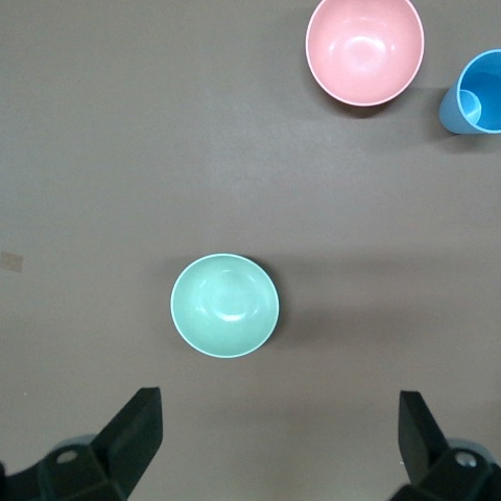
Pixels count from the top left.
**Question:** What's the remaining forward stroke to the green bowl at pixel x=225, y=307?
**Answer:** Approximately 390 mm.

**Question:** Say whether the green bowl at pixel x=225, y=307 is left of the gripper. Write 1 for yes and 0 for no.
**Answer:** 1

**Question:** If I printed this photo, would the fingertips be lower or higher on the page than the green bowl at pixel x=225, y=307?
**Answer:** Lower.

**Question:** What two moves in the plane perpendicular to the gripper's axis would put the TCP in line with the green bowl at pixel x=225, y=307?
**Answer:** 102 mm to the left / 62 mm down.

